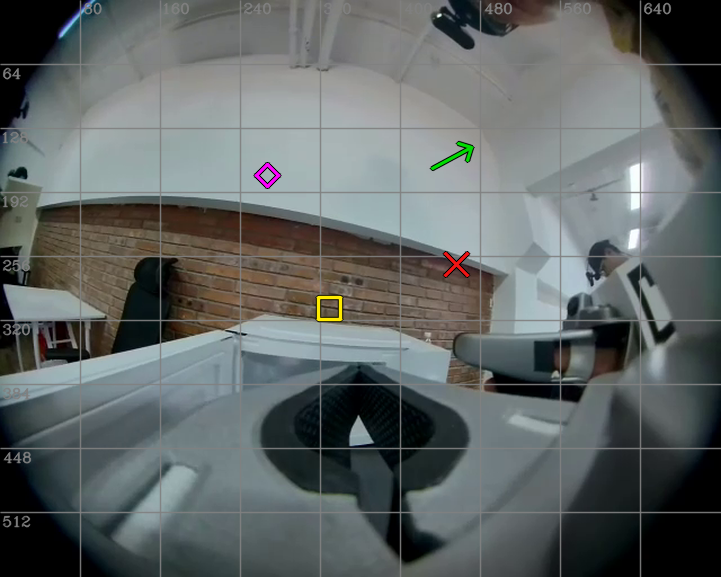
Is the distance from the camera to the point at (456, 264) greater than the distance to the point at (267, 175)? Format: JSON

{"value": true}

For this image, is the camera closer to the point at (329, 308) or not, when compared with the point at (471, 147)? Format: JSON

{"value": true}

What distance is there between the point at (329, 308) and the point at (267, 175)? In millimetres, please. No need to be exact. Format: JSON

{"value_mm": 668}

